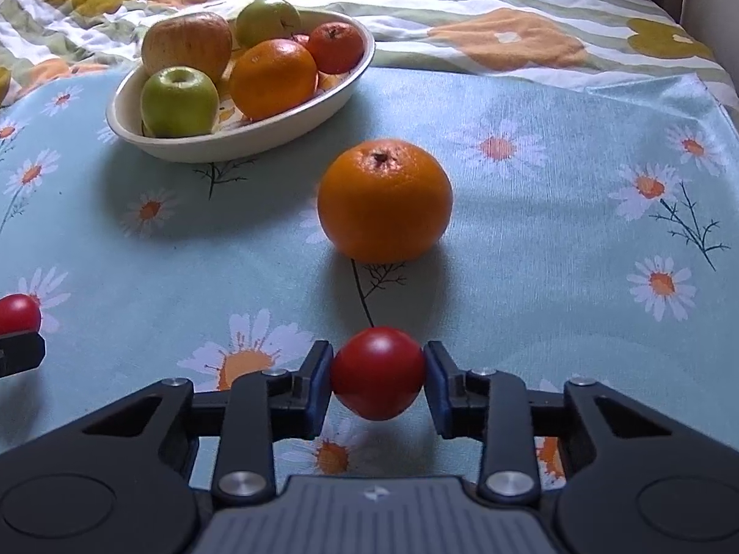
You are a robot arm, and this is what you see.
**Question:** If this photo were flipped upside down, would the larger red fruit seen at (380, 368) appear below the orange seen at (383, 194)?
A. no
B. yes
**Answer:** A

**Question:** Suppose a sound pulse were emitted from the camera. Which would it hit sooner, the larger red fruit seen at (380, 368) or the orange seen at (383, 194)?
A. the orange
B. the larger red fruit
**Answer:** B

